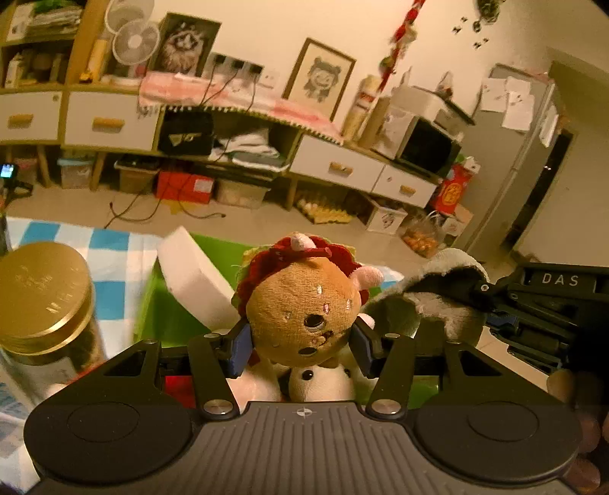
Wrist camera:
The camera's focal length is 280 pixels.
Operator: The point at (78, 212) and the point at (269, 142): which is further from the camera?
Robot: point at (269, 142)
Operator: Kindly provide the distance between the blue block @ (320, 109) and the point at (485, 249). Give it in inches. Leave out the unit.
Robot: No blue block in this image.
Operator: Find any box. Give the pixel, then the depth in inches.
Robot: (184, 189), 39.4 inches
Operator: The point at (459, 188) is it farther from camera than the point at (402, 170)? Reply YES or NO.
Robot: YES.
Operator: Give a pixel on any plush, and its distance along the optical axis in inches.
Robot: (305, 316), 4.9 inches
